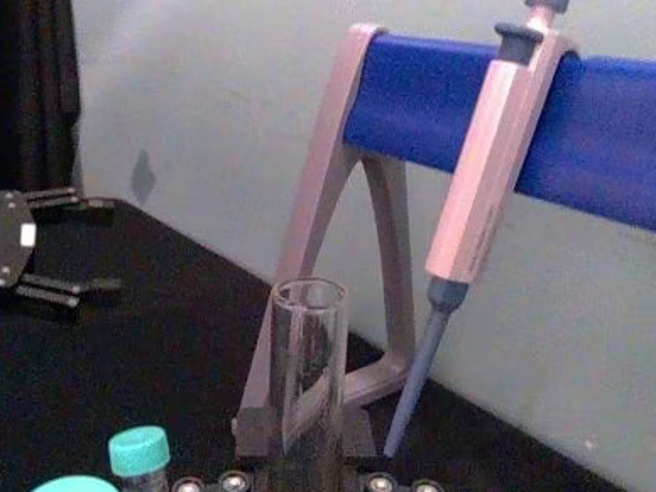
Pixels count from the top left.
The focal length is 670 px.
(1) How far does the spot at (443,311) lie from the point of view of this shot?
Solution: 0.326 m
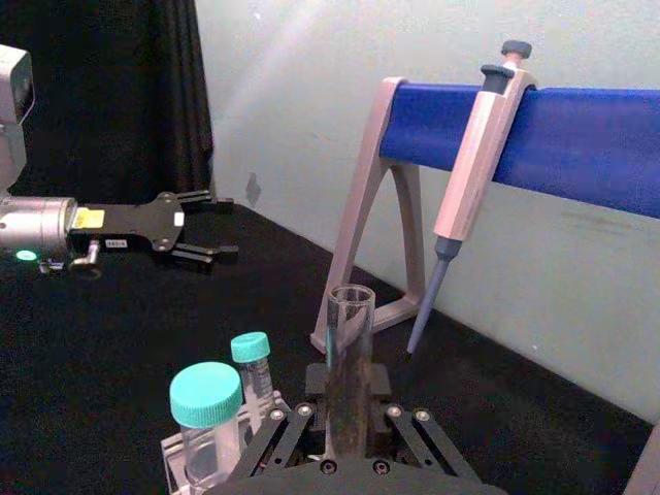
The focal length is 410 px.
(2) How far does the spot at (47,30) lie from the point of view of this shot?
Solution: 0.790 m
